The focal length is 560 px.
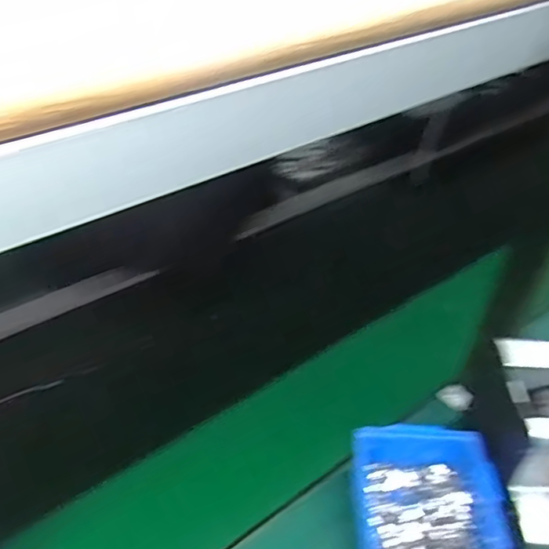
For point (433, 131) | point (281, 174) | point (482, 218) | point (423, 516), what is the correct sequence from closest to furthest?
point (423, 516) < point (482, 218) < point (433, 131) < point (281, 174)

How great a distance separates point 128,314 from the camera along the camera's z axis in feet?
2.835

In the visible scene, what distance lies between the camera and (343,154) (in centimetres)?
121.5

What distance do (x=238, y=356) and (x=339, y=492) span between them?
0.334 meters

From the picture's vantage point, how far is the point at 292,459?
0.685 metres

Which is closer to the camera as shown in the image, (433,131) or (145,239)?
(145,239)

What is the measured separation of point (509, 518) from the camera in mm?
500

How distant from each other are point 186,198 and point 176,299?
0.505ft

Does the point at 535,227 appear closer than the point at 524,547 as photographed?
No

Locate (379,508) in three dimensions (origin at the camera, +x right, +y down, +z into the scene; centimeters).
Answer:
(10.8, 24.0, 56.6)

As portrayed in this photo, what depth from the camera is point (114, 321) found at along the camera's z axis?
0.864m

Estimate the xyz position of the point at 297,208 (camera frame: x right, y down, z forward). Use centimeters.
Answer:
(4.8, -14.0, 119.7)

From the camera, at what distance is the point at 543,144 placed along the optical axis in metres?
0.542

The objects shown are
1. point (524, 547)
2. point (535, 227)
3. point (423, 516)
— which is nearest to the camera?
point (524, 547)

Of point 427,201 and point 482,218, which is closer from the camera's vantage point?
point 482,218

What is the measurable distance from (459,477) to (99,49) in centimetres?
67.3

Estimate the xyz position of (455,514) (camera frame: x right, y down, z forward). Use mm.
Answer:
(184, 244, 564)

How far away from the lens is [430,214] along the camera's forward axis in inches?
32.16

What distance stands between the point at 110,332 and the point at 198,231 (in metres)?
0.209

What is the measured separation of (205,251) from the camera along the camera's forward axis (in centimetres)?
85.8

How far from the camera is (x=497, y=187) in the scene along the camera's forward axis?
0.664 m

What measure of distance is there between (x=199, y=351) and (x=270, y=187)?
1.712 feet

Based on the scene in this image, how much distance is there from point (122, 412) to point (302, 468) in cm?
32.3
